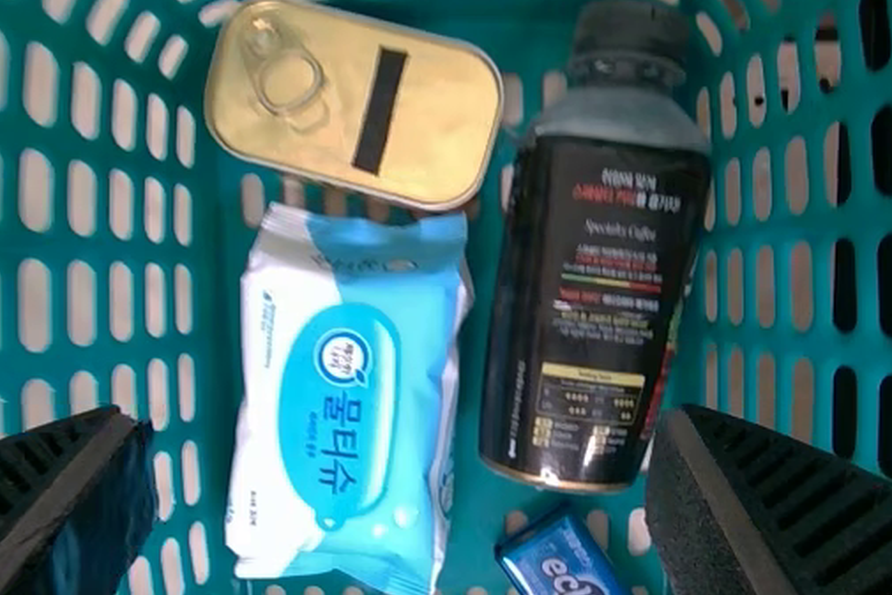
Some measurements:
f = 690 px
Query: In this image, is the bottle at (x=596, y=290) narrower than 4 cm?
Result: No.
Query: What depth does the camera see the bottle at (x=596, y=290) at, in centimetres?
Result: Roughly 22.4 cm.
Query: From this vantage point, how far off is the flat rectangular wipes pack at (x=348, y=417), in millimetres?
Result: 248 mm from the camera.
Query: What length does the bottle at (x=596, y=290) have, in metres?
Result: 0.169 m end to end.
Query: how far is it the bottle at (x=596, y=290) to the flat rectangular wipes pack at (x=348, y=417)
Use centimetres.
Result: Best guess: 9.7 cm.
